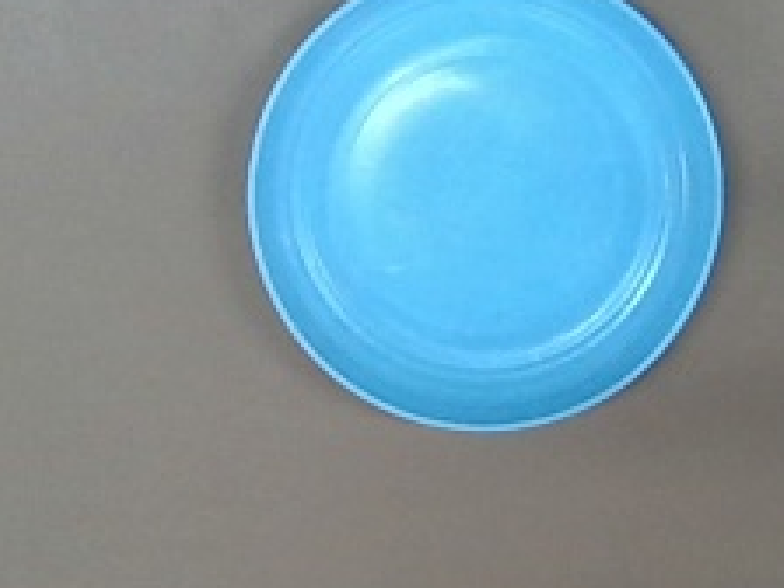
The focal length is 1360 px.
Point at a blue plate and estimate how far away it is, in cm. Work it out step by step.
Pixel: (484, 183)
Endpoints: (250, 194), (722, 194)
Span in the image = 722 − 250 = 472 px
Actual span ≈ 19.9 cm
Distance = focal length × actual span ÷ span in the image = 1360 × 19.9 ÷ 472 = 57.3 cm
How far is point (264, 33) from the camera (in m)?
0.581
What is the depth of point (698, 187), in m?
0.574
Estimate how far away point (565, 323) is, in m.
0.600
